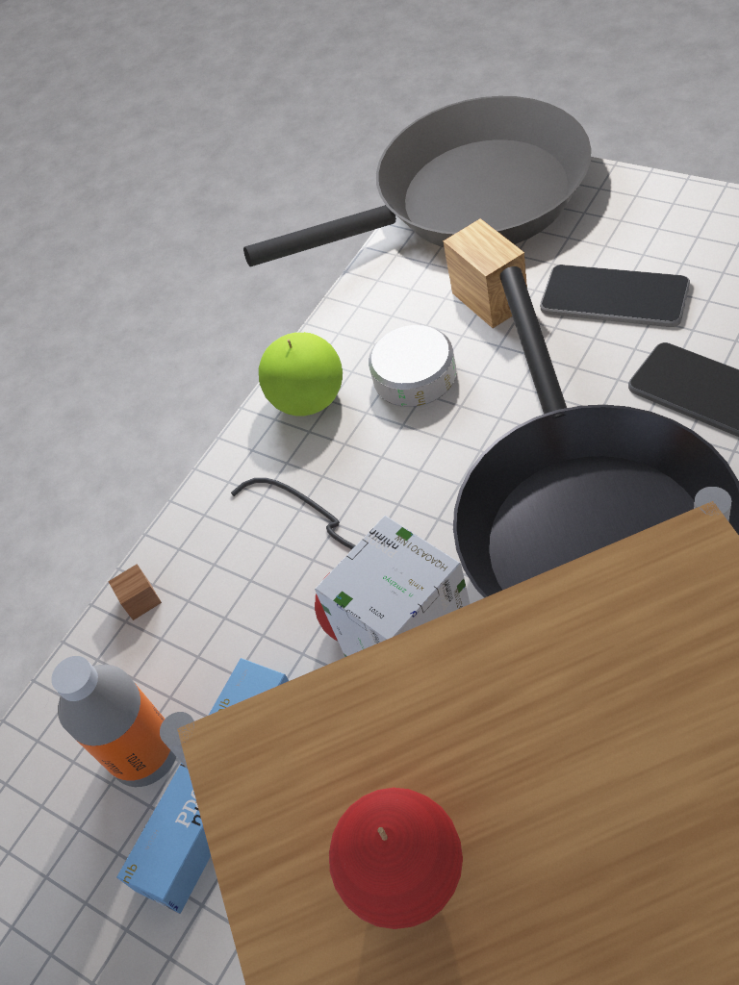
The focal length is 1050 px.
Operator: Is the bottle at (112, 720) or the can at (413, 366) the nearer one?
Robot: bottle
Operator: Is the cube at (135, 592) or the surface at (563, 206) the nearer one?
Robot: cube at (135, 592)
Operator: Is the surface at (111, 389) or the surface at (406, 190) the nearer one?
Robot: surface at (406, 190)
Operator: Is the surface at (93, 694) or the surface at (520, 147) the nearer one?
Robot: surface at (93, 694)
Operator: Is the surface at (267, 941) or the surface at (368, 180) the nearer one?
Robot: surface at (267, 941)
